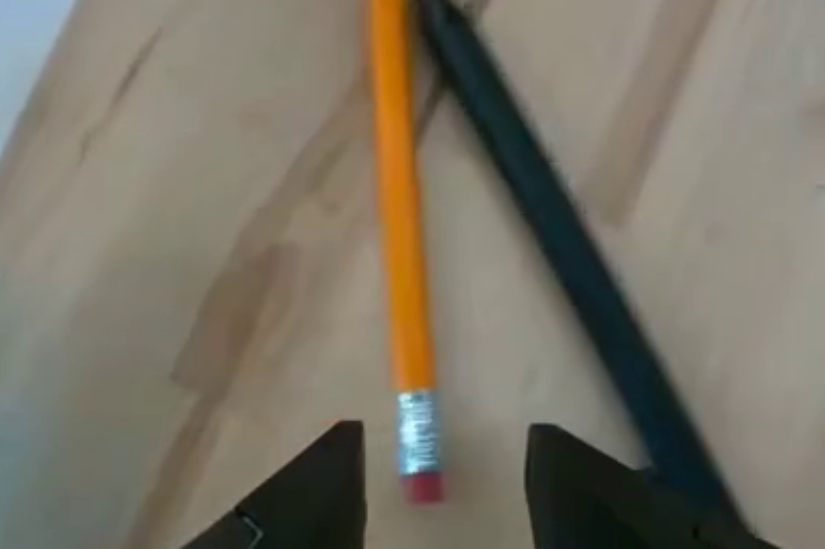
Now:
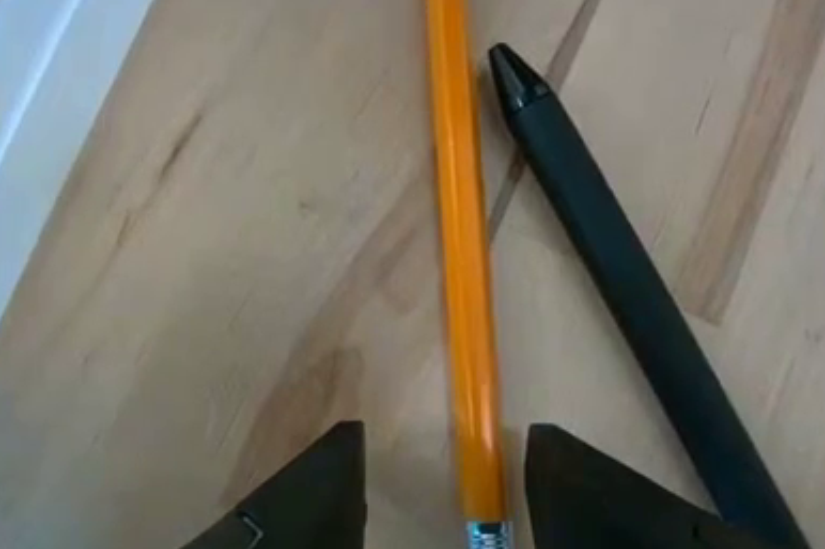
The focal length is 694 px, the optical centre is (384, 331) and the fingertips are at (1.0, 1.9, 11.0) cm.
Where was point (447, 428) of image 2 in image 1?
[380, 318]
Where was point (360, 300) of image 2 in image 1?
[295, 202]
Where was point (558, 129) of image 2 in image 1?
[477, 59]
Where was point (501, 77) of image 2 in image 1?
[424, 5]
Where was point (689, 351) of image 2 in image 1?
[601, 266]
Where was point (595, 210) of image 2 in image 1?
[510, 135]
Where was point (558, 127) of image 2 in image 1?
[477, 56]
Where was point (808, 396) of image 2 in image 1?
[706, 295]
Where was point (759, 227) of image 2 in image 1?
[666, 141]
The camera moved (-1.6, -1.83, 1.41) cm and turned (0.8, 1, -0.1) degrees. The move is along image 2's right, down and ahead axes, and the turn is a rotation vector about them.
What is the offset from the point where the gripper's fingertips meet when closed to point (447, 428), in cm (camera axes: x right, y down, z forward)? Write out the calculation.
Same point in image 1: (380, 318)
Lens distortion: small
Without the rotation = (380, 318) rotated by (-0.8, -1, 0.1) degrees = (368, 328)
Parallax in y = 328 - 428 = -100 px
Pixels from centre = 328 - 331 = -3 px
Depth = (focal length · move down - pixels from centre · move ahead) / parallax = (694 · (-1.83) - (-3) · 1.41) / (-100) = (-1270.02 - (-4.23)) / (-100) = -1265.79 / (-100) = 12.7 cm
Right of the camera = (x - centre x) · depth / focal length = (447 - 384) · 12.7 / 694 = 1.2 cm
Down from the camera = (y - centre y) · depth / focal length = (428 - 331) · 12.7 / 694 = 1.8 cm
Offset = (right, down, depth) - fingertips = (1.2, 1.8, 12.7) - (1.0, 1.9, 11.0) = (0.2, -0.1, 1.7) cm
Between the fingers? no
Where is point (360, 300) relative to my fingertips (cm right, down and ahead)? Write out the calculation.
Same point in image 1: (295, 202)
Lens distortion: small
Without the rotation = (295, 202) rotated by (-0.8, -1, 0.1) degrees = (283, 212)
Parallax in y = 212 - 300 = -88 px
Pixels from centre = 212 - 331 = -119 px
Depth = (focal length · move down - pixels from centre · move ahead) / parallax = (694 · (-1.83) - (-119) · 1.41) / (-88) = (-1270.02 - (-167.79)) / (-88) = -1102.23 / (-88) = 12.5 cm
Right of the camera = (x - centre x) · depth / focal length = (360 - 384) · 12.5 / 694 = -0.4 cm
Down from the camera = (y - centre y) · depth / focal length = (300 - 331) · 12.5 / 694 = -0.6 cm
Offset = (right, down, depth) - fingertips = (-0.4, -0.6, 12.5) - (1.0, 1.9, 11.0) = (-1.4, -2.5, 1.5) cm
Between the fingers? no
